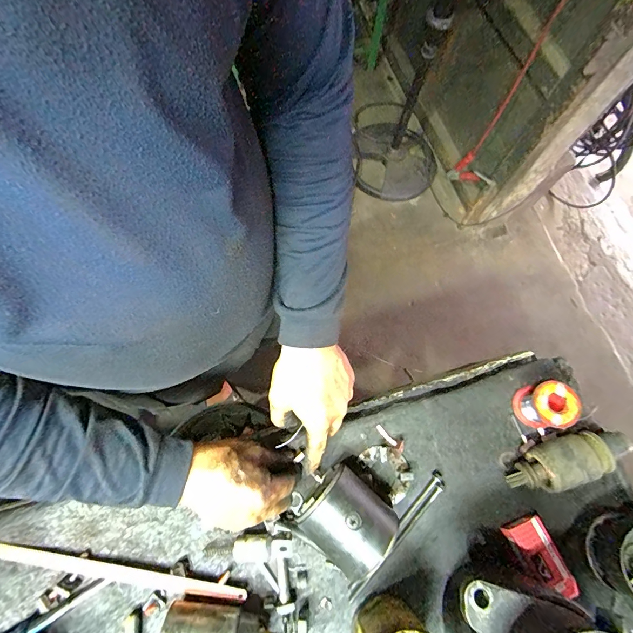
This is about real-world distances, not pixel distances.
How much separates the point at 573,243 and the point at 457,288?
2.268ft

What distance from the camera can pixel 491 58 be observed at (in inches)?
39.56

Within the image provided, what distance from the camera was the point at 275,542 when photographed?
1.282ft

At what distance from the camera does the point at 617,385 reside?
115.3 cm

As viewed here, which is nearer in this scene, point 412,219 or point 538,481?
point 538,481

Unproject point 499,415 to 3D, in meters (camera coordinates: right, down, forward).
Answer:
(0.241, 0.131, 0.465)

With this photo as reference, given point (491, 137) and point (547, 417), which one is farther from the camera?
point (491, 137)

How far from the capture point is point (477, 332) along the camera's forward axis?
128.4 centimetres

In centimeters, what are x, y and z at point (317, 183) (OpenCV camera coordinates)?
(0.1, -11.9, 31.6)

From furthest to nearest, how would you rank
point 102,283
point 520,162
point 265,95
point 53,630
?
point 520,162 > point 53,630 > point 265,95 > point 102,283

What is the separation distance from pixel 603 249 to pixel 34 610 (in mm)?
2017

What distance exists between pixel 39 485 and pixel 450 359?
3.898 feet

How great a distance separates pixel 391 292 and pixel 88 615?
1.153 metres

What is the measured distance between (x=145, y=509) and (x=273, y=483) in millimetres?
175

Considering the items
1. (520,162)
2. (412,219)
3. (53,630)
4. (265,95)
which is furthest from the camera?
(412,219)

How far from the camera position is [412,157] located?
1.366 m

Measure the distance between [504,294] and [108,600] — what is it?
138.0 cm

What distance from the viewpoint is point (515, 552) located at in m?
0.397

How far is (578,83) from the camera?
0.790 metres

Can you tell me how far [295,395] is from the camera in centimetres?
37.6

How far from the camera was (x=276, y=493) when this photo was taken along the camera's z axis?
357 millimetres

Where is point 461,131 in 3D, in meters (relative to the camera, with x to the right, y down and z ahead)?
(0.506, -0.645, 1.228)

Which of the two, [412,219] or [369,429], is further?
[412,219]
